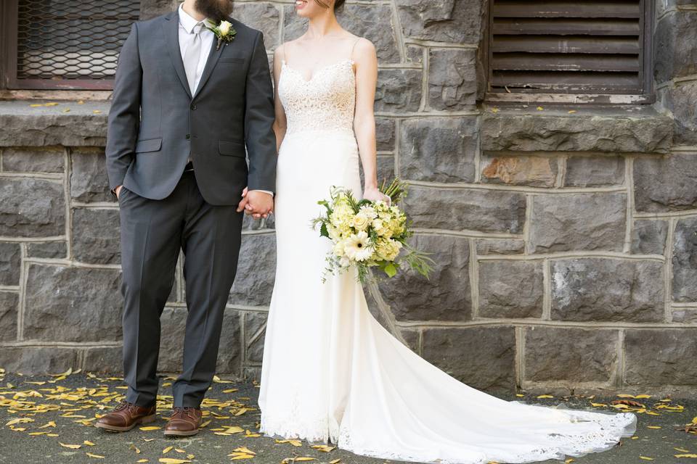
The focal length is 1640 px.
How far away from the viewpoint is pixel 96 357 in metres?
9.48

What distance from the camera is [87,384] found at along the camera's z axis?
9.08 metres

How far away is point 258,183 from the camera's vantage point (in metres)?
7.32

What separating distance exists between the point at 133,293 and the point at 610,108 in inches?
137

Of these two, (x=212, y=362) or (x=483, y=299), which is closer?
(x=212, y=362)

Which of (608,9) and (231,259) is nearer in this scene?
(231,259)

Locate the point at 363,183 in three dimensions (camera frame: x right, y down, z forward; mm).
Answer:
(81, -266, 8914)

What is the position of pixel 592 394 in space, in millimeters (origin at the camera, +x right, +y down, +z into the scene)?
(1354, 903, 9094)

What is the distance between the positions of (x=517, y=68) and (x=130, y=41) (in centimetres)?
307

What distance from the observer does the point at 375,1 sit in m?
8.97

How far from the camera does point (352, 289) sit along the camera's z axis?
7.43 metres

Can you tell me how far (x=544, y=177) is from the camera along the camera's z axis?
9.09 meters

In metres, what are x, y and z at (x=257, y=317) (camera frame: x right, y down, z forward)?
(-0.51, 0.48, 9.25)

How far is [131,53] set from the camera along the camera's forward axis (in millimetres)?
7187

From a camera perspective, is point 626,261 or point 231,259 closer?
point 231,259

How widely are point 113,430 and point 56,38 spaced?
371cm

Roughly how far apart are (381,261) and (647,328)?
2.60 meters

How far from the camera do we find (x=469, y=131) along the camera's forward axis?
29.6ft

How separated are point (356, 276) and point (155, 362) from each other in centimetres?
98

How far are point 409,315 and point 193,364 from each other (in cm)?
206

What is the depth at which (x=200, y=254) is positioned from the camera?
7.29 metres
